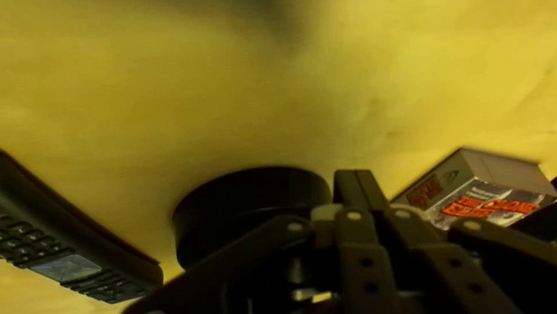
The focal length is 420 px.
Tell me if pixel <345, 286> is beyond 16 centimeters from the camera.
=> no
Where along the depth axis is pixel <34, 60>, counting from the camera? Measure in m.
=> roughly 0.170 meters
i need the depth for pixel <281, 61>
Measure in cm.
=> roughly 19.7 centimeters
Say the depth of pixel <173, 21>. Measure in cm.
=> roughly 16.7 centimeters
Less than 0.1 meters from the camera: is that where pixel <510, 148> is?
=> no
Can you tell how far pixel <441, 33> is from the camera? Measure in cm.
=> roughly 20.0 centimeters
